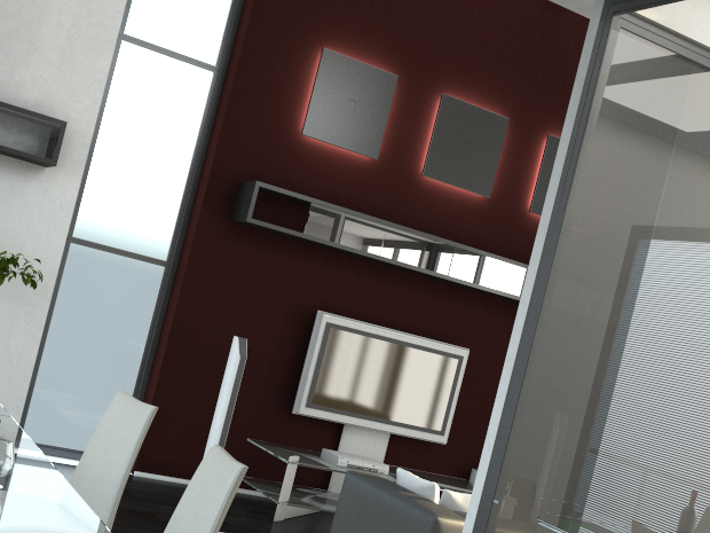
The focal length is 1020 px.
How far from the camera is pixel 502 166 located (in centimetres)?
862

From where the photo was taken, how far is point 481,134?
27.7ft

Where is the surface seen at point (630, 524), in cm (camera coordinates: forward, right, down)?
(284, 76, 71)

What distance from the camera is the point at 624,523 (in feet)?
9.38

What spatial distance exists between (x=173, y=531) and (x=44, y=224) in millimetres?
4291

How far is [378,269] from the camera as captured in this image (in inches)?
320

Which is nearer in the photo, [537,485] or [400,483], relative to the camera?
[537,485]

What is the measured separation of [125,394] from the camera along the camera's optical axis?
3.88 meters

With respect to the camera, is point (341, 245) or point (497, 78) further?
point (497, 78)

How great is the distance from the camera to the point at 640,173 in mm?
3156

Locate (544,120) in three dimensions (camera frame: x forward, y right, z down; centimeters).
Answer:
(880, 160, -123)

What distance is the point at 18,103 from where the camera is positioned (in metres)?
6.72

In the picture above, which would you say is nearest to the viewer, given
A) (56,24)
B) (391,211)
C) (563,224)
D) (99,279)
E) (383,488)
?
(563,224)

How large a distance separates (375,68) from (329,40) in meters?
0.42

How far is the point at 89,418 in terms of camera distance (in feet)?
23.9

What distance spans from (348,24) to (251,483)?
11.6ft

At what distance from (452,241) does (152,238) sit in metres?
2.50

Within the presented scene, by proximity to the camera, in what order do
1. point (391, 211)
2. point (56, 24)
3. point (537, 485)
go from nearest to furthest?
point (537, 485)
point (56, 24)
point (391, 211)

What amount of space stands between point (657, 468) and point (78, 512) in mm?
1594

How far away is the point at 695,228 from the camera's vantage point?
291 centimetres

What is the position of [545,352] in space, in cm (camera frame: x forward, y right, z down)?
(332, 61, 28)

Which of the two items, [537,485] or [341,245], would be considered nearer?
[537,485]

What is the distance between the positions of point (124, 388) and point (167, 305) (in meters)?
0.69
